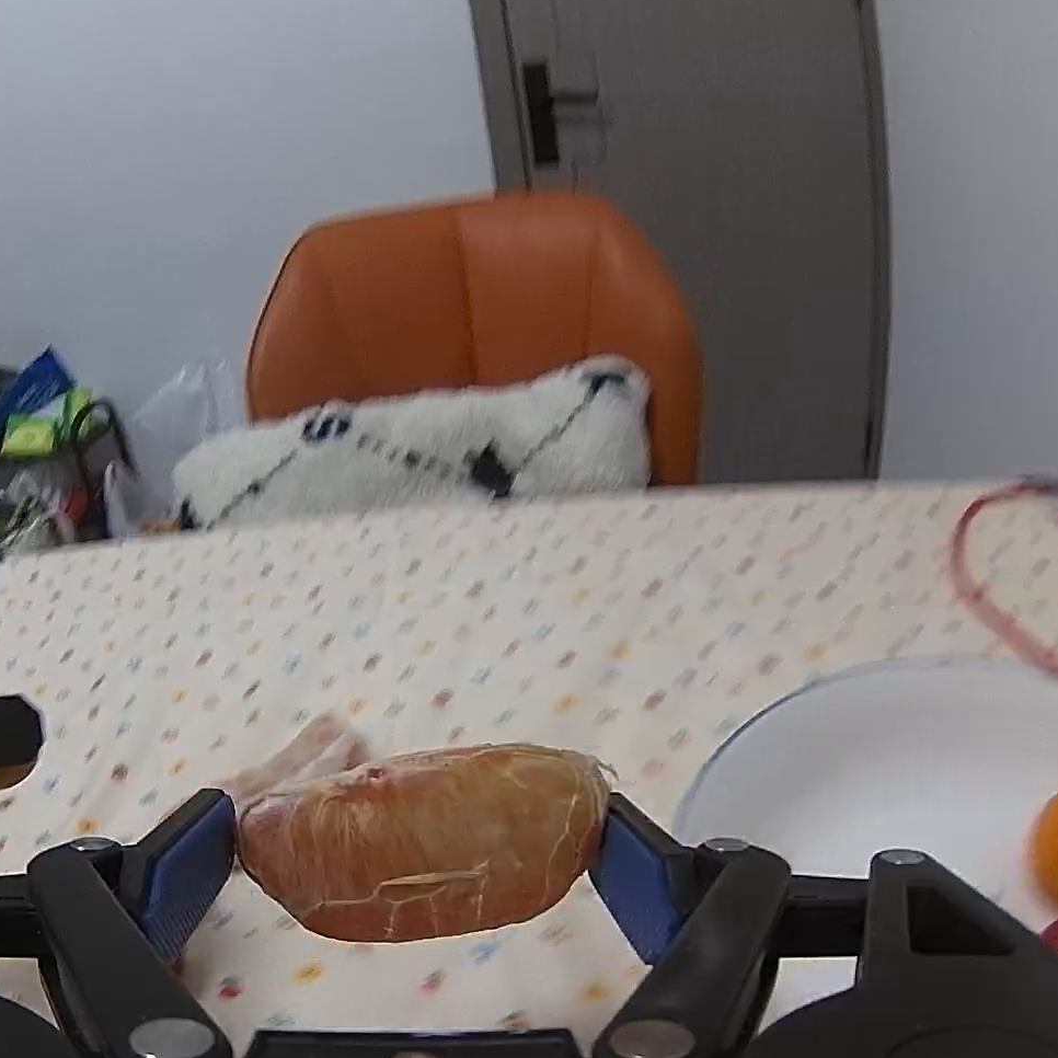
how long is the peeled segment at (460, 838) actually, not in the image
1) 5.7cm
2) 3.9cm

1) 5.7cm

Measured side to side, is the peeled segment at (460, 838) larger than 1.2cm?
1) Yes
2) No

1) Yes

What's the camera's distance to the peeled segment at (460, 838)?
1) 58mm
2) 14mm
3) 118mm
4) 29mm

3) 118mm

